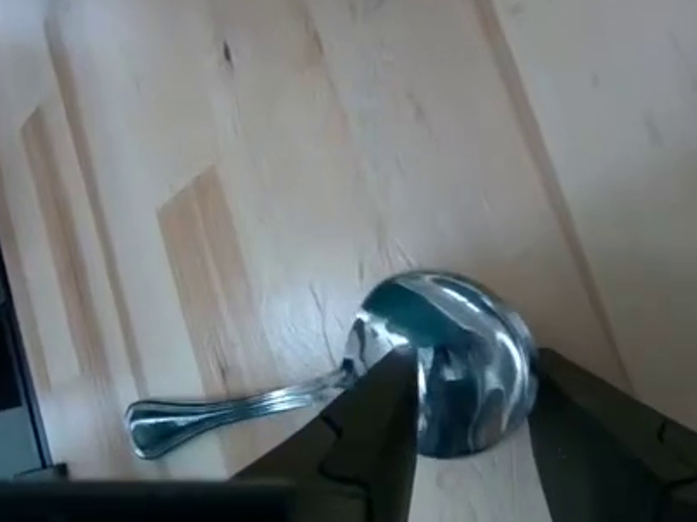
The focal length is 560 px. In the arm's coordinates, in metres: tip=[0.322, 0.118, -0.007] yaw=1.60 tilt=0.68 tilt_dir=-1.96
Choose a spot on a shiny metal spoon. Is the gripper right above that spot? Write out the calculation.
Shiny metal spoon: at (432, 312)
Spot straight below the gripper: (476, 369)
Error right in the picture ≈ -0.008 m
Error up in the picture ≈ 0.010 m
Picture right, in the arm's axes = (cos(yaw), sin(yaw)) = (cos(1.60), sin(1.60)) = (-0.029, 1.000)
Picture up, in the arm's axes = (-sin(yaw), cos(yaw)) = (-1.000, -0.029)
Move = error right × picture right + error up × picture up = -0.008 × (-0.029, 1.000) + 0.010 × (-1.000, -0.029) = (-0.010, -0.008) m
Goal = tip + move = (0.322, 0.118) + (-0.010, -0.008) = (0.312, 0.110) m
Length of the move = √((-0.010)² + (-0.008)²) = 0.013 m
Lined up (within 0.02 m)? 0.013 < 0.02, so yes
